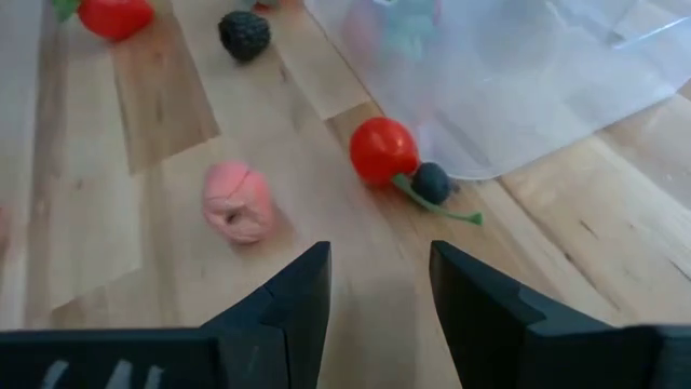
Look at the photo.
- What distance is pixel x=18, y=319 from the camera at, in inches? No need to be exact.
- It's about 5 inches away.
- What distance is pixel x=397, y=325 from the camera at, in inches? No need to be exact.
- It's about 4 inches away.
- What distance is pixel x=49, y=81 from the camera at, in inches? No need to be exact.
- It's about 8 inches away.
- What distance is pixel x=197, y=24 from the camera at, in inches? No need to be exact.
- It's about 9 inches away.
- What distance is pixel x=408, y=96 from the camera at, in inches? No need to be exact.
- It's about 6 inches away.
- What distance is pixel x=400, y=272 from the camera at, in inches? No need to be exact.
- It's about 5 inches away.
